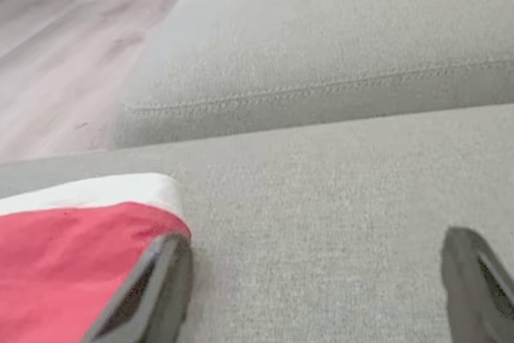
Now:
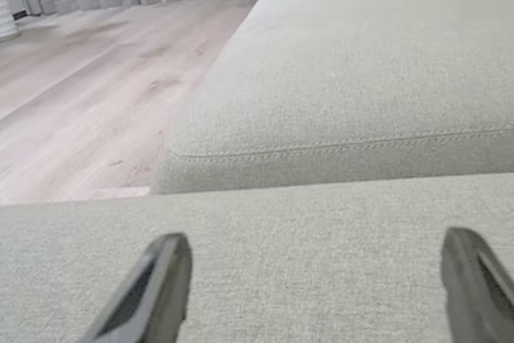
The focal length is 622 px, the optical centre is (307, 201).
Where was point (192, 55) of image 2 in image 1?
[155, 10]
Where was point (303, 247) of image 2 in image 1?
[254, 194]
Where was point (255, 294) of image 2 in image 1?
[200, 246]
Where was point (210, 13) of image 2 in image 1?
out of view
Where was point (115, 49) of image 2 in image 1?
[75, 9]
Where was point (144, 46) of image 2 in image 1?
[105, 4]
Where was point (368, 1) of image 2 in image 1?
out of view
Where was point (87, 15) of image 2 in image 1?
out of view
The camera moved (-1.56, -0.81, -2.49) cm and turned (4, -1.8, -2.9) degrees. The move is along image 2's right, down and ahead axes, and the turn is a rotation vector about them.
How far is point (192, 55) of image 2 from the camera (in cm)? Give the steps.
Match in image 1: (155, 10)
Lens distortion: small
With the camera's turn undone = (155, 10) rotated by (-4, 1.8, 2.9) degrees = (187, 51)
Shift in x = 187 - 192 = -5 px, too small to triangulate
Depth by eye ≈ 247.7 cm
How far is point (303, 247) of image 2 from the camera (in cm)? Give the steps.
Match in image 1: (254, 194)
Lens distortion: small
With the camera's turn undone = (254, 194) rotated by (-4, 1.8, 2.9) degrees = (273, 235)
Shift in x = 273 - 303 = -30 px
Pixels from centre = 273 - 307 = -34 px
Depth = (focal length * move right - pixels from centre * move ahead) / shift = (622 * (-1.56) - (-34) * (-2.49)) / (-30) = (-970.32 - 84.66) / (-30) = -1054.98 / (-30) = 35.2 cm
